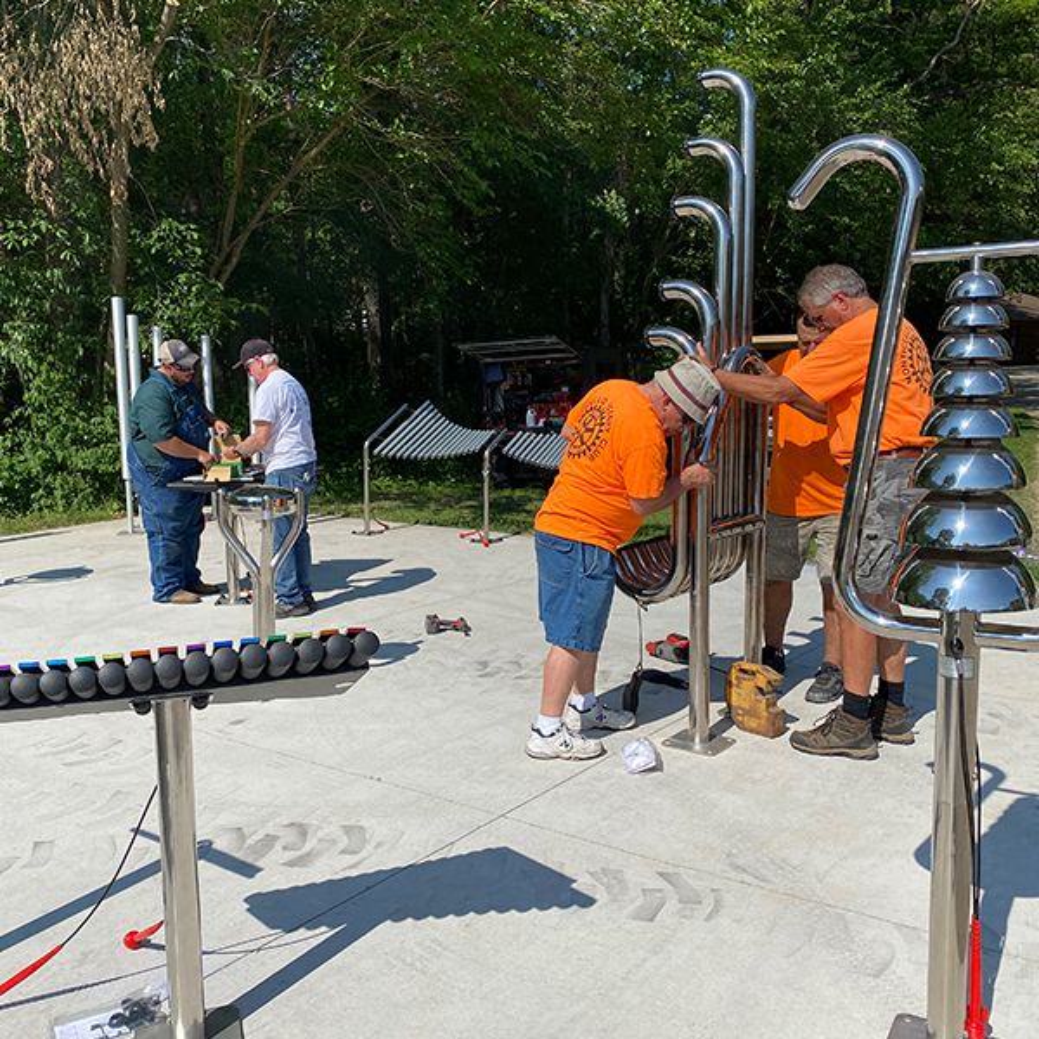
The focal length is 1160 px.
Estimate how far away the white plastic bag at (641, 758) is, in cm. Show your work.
Edges: (621, 757), (660, 757)
Actual span ≈ 14.6 cm
Span in pixels = 660 - 621 = 39 px
Depth = focal length * actual span / span in pixels = 1160 * 14.6 / 39 = 434.3 cm
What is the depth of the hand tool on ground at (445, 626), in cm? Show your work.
Edges: (424, 625), (471, 626)
Actual span ≈ 25.7 cm
Span in pixels = sqrt((471 - 424)^2 + (626 - 625)^2) = 47 px
Depth = focal length * actual span / span in pixels = 1160 * 25.7 / 47 = 634.3 cm
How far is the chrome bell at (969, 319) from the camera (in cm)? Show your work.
Edges: (941, 319), (1008, 317)
Actual span ≈ 13.2 cm
Span in pixels = sqrt((1008 - 941)^2 + (319 - 317)^2) = 67 px
Depth = focal length * actual span / span in pixels = 1160 * 13.2 / 67 = 228.5 cm
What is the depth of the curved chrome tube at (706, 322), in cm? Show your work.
Edges: (661, 282), (716, 360)
Actual span ≈ 36.5 cm
Span in pixels = sqrt((716 - 661)^2 + (360 - 282)^2) = 95 px
Depth = focal length * actual span / span in pixels = 1160 * 36.5 / 95 = 445.7 cm
